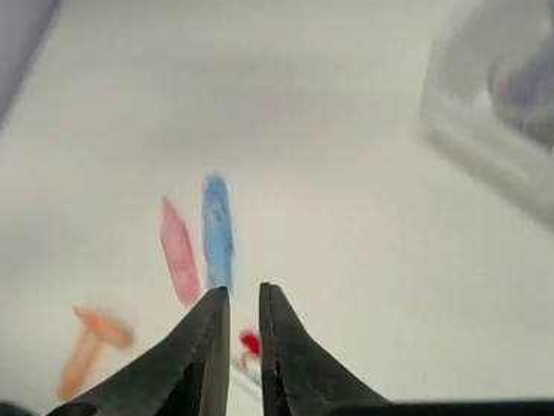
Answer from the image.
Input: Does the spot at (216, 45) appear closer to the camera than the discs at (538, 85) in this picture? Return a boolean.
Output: false
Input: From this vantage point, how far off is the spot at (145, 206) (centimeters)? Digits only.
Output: 60.7
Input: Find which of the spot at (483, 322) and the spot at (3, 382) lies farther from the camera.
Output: spot at (3, 382)
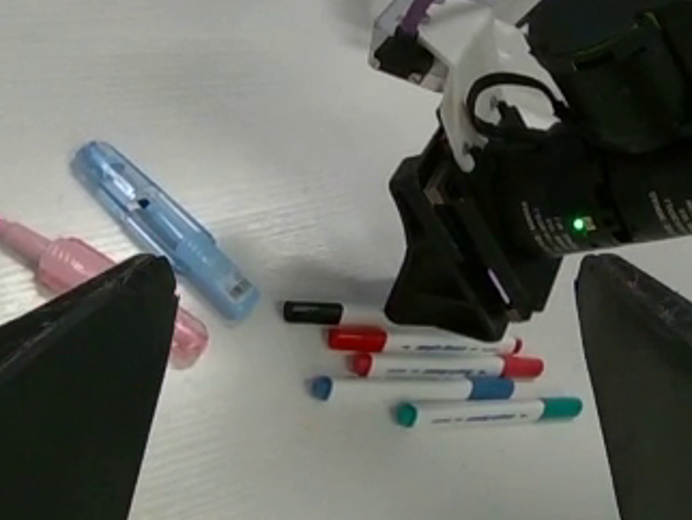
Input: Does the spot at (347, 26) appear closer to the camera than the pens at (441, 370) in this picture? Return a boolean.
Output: false
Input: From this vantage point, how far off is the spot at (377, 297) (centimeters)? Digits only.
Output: 48.4
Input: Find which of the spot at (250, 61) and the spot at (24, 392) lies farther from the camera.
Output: spot at (250, 61)
